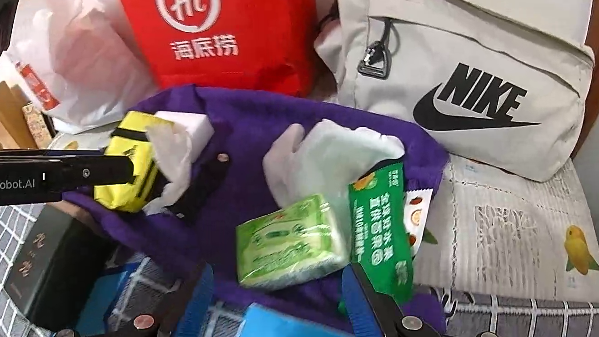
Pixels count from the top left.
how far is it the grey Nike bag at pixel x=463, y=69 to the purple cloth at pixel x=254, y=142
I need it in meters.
They're about 0.231 meters apart.
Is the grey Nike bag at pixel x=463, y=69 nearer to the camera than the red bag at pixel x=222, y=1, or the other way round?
The grey Nike bag is nearer.
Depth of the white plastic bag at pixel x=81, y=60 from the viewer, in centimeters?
28.7 centimeters from the camera.
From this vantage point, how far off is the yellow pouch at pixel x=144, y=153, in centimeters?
The yellow pouch at pixel x=144, y=153 sits about 26.1 centimeters away.
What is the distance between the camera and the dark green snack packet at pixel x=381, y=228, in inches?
About 7.4 inches from the camera.
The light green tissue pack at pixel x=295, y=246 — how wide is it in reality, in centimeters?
Something like 7.6 centimeters.
